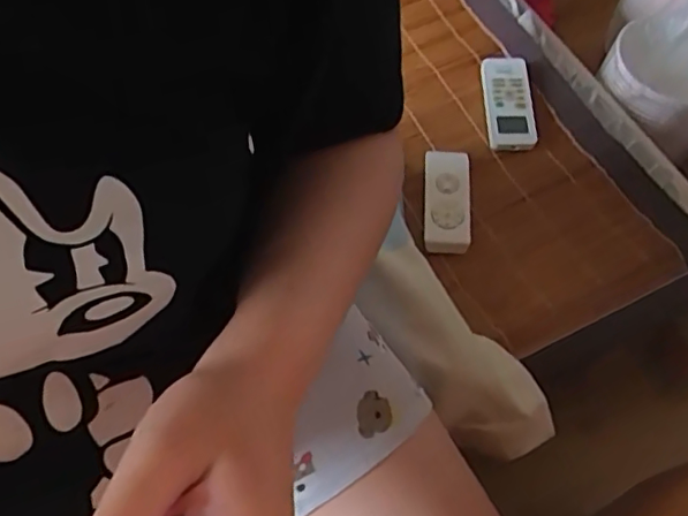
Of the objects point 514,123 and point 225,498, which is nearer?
point 225,498

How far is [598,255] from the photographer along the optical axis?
2.142 ft

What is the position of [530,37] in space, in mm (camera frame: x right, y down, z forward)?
(234, -276, 790)

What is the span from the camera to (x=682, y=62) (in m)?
0.757

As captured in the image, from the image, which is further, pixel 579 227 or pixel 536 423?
pixel 579 227

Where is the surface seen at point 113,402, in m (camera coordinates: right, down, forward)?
(-0.131, 0.083, 0.374)

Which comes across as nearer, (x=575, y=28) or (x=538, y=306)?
(x=538, y=306)

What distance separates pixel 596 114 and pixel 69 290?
0.659 meters

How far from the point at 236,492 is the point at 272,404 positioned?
0.156 feet

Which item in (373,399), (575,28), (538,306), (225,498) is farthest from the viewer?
(575,28)

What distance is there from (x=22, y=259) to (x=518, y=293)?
1.666 ft

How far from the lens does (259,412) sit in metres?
0.259

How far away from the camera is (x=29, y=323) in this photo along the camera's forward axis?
0.262 metres

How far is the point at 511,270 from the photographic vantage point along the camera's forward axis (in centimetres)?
66.9

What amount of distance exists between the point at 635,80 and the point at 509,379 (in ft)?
1.381

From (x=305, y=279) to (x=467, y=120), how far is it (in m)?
0.489

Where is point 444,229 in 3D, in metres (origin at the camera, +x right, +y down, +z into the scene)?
(0.105, -0.030, 0.667)

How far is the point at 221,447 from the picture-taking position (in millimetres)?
234

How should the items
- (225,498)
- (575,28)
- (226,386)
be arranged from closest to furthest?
(225,498)
(226,386)
(575,28)

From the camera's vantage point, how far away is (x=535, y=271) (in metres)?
0.655

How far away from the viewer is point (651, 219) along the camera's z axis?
0.662 meters

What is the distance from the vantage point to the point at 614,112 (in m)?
0.748

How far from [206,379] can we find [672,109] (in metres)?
0.675
